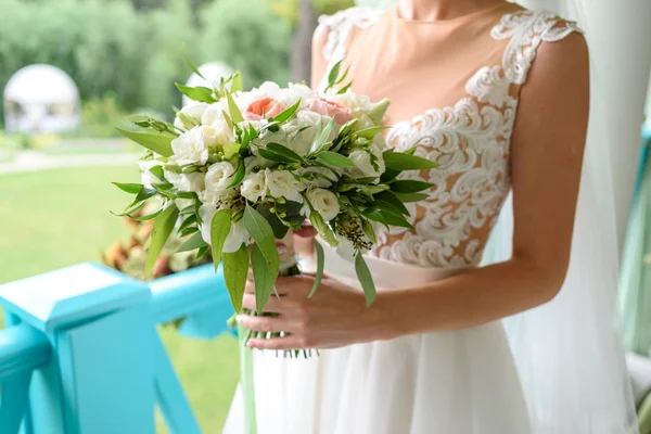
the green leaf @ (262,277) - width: 1.1 in
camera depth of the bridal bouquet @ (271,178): 39.6 in
